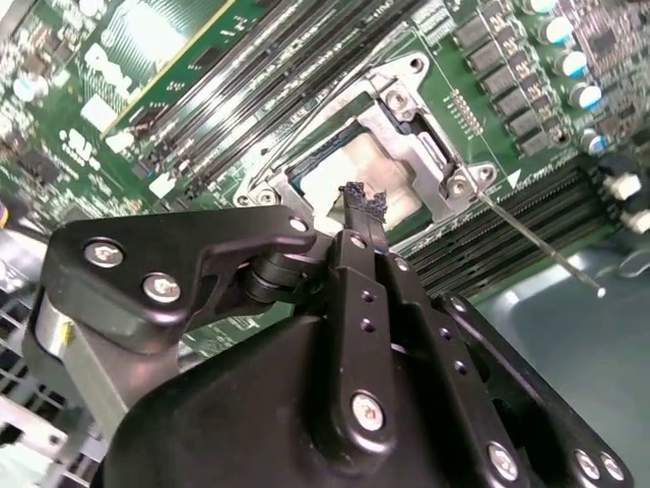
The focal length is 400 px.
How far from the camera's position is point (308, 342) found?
8.1 centimetres

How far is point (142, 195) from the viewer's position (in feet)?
0.627

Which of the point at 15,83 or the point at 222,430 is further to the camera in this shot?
the point at 15,83

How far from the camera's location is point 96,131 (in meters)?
0.175

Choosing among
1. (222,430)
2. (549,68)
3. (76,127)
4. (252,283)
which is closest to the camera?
(222,430)

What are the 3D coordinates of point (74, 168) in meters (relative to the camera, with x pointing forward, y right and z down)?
(0.185, -0.115, -0.034)

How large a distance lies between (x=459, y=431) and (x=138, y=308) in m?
0.057

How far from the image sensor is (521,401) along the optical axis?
3.71 inches

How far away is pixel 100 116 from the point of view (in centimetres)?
17.2

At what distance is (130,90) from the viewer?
166 mm

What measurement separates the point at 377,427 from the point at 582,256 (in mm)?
177

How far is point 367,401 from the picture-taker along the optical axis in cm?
6.4

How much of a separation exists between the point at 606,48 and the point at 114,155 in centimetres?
20.5

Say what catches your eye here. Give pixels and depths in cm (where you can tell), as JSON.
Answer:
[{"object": "chip", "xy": [327, 174], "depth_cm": 17.1}, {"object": "locking lever", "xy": [539, 245]}]

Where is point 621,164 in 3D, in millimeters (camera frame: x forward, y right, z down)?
(152, 114, -30)

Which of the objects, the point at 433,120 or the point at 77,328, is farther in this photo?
the point at 433,120

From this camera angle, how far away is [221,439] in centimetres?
5.6

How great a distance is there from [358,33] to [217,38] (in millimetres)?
51
